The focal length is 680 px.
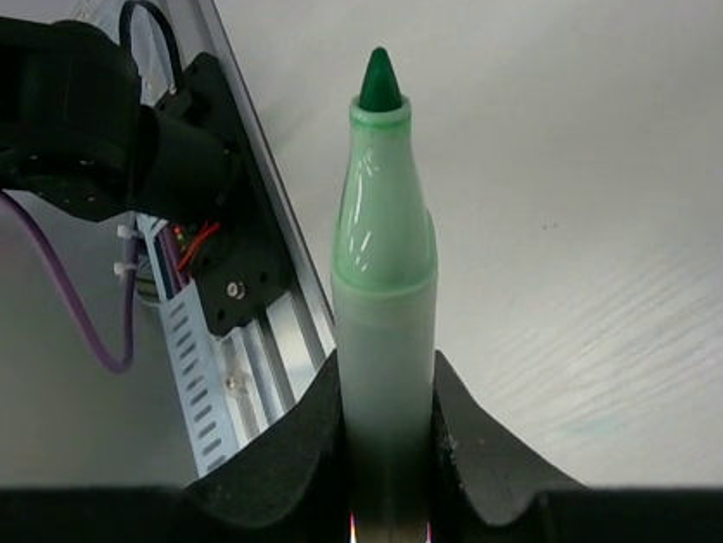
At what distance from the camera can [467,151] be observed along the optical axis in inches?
12.99

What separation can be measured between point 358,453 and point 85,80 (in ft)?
0.937

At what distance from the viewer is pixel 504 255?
12.05 inches

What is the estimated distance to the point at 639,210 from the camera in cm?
26.9

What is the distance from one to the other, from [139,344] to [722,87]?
390 mm

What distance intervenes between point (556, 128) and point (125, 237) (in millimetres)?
328

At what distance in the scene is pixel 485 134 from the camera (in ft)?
1.066

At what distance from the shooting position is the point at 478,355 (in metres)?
0.305

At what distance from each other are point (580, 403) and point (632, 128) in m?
0.117

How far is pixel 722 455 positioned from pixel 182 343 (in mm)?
321

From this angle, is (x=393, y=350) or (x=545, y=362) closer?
(x=393, y=350)

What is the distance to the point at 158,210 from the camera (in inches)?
15.84

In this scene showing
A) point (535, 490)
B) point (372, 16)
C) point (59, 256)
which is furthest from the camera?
point (59, 256)

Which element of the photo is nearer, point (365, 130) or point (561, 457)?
point (365, 130)

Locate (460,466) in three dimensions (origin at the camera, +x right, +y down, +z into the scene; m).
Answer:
(0.013, 0.025, 0.085)

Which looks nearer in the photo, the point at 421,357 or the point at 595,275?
the point at 421,357

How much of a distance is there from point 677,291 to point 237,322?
24.4cm

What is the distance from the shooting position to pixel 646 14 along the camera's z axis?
11.12 inches

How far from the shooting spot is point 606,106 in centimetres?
28.7

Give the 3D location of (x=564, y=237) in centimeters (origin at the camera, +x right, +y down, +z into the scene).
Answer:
(8.8, -1.5, 28.9)

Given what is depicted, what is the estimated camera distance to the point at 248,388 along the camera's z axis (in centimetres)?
39.3

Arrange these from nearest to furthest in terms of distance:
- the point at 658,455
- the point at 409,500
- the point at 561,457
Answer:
the point at 409,500 → the point at 658,455 → the point at 561,457

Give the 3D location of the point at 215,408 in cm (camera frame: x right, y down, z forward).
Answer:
(-8.7, 8.2, 40.9)
